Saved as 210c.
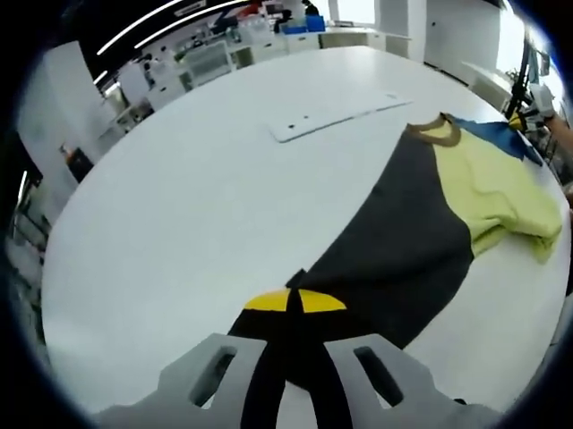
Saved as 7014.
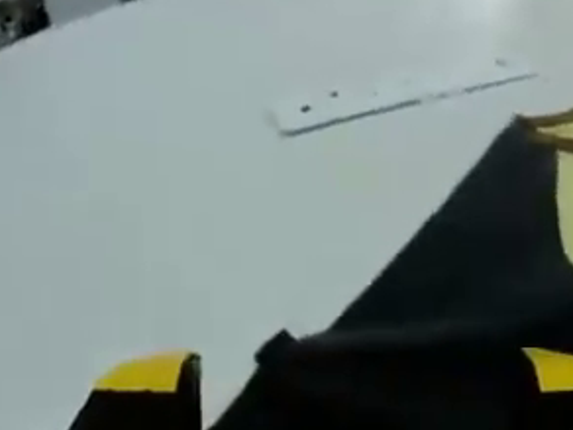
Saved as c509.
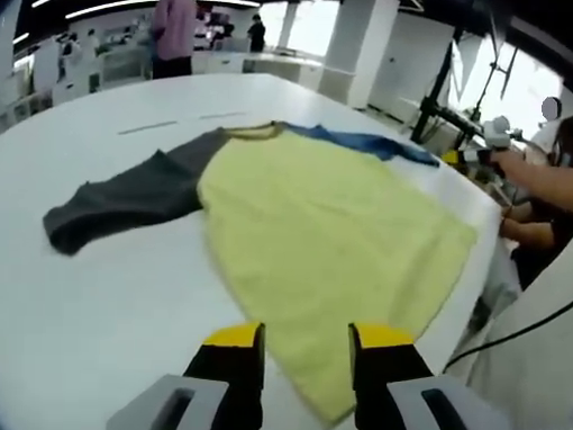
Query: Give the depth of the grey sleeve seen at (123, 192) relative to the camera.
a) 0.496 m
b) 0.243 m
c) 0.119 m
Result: b
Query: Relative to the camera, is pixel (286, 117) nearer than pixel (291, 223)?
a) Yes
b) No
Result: b
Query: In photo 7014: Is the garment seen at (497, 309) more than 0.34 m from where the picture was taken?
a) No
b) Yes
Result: a
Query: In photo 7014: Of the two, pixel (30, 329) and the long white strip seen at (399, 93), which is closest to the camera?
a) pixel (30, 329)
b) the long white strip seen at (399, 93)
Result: a
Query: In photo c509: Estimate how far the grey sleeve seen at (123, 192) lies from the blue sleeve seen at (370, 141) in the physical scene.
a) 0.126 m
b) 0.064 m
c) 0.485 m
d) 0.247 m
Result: c
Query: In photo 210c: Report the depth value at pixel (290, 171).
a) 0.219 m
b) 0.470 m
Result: a
